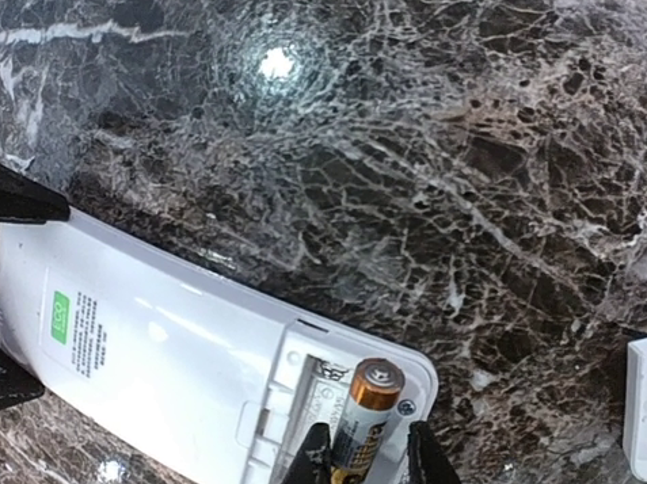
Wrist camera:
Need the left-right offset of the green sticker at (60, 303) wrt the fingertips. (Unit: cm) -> Left 8.6 centimeters
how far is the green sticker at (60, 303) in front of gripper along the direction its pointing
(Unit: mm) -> 23 millimeters
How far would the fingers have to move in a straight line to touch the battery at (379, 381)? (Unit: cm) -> 2.2 centimeters
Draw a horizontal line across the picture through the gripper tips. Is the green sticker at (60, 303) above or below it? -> Above
